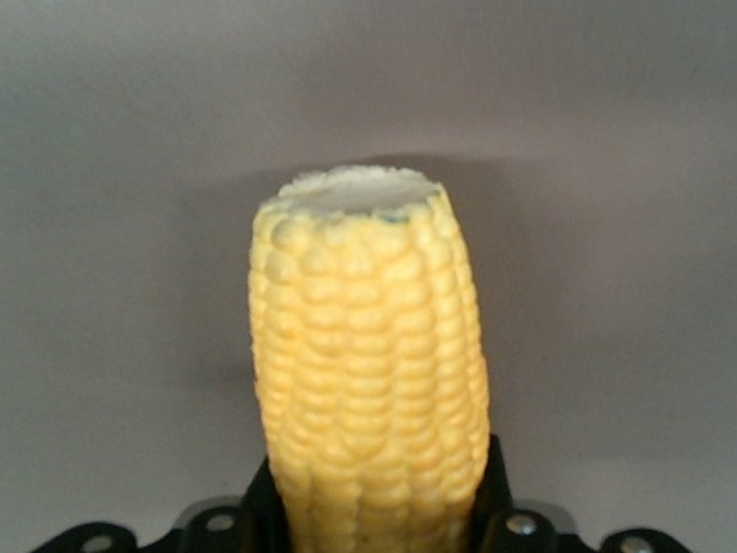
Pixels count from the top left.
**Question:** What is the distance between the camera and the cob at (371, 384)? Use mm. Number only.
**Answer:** 118

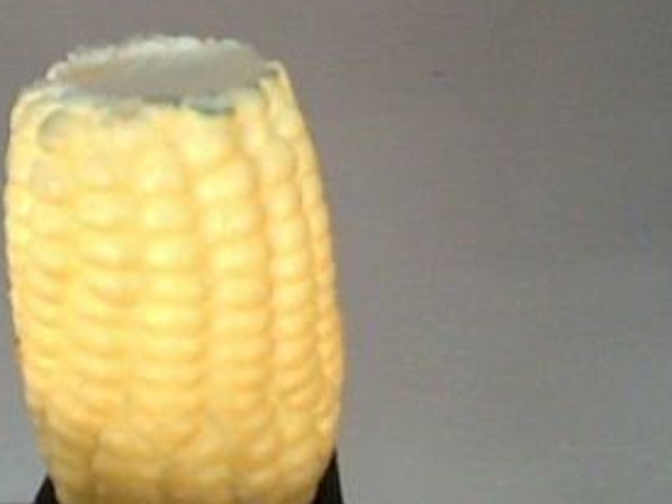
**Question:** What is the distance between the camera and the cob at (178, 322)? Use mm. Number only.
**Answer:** 104

